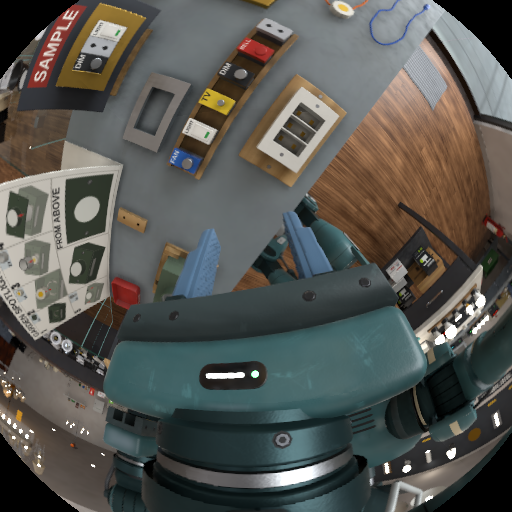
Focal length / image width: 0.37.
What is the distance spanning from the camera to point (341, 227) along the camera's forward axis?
1262 millimetres

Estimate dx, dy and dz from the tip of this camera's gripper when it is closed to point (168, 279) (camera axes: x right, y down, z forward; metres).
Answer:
(-0.169, 0.067, 0.192)

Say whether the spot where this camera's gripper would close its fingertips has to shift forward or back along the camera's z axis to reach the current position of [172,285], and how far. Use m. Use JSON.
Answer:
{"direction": "forward", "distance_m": 0.202}

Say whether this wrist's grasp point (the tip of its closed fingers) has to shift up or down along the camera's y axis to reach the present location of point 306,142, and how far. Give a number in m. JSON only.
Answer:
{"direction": "up", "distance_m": 0.150}

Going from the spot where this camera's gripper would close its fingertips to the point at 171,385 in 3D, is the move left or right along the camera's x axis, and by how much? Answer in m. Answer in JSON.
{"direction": "left", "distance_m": 0.020}

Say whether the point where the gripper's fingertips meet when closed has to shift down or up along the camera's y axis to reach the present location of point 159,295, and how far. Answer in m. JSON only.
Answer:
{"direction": "down", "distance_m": 0.108}

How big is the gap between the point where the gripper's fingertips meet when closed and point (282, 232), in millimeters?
1049

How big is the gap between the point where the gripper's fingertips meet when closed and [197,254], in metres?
0.050

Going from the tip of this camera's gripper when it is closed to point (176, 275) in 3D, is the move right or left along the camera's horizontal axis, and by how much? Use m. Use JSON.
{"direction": "left", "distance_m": 0.148}

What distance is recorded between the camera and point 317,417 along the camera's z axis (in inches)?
1.23

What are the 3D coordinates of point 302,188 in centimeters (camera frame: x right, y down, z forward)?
(8.2, -11.8, 30.7)

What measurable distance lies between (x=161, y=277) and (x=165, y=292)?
3.1cm

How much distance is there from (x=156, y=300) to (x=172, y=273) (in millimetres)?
109

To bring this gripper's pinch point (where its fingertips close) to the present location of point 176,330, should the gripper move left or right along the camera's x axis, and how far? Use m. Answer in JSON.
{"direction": "left", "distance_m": 0.023}

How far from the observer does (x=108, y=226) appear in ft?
1.029

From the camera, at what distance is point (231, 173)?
288 millimetres

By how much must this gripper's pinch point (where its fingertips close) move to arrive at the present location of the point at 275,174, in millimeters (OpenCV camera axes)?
(37, -113, 135)

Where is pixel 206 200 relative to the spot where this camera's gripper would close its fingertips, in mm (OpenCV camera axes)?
(-83, -78, 163)

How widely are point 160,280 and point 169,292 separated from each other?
3.2 centimetres

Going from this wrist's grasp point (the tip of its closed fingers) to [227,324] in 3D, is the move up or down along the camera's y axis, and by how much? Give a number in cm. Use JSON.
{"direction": "down", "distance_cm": 4.3}
